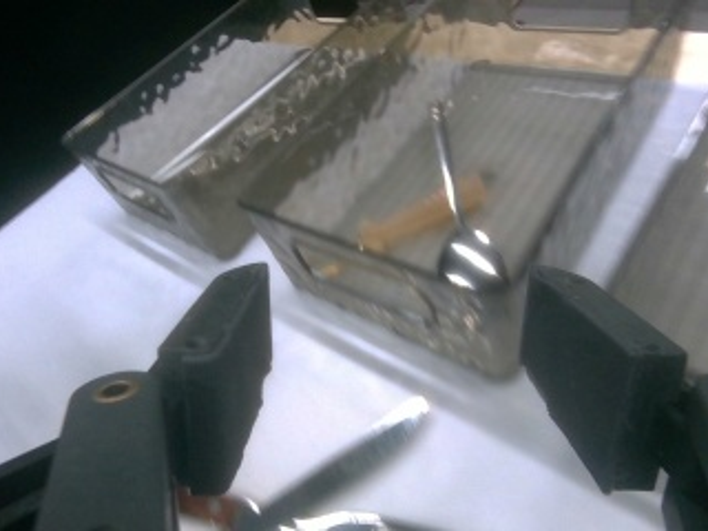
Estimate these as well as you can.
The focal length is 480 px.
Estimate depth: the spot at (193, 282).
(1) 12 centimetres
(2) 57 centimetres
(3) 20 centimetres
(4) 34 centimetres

(4) 34 centimetres

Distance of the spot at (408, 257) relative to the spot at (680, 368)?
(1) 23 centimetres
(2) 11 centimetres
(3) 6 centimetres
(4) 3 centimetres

(1) 23 centimetres

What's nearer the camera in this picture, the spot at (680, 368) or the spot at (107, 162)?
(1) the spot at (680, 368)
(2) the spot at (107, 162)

(1) the spot at (680, 368)

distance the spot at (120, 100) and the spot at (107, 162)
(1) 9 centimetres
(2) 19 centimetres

(1) 9 centimetres

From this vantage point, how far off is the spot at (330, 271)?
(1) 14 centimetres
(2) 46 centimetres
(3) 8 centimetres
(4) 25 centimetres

(4) 25 centimetres

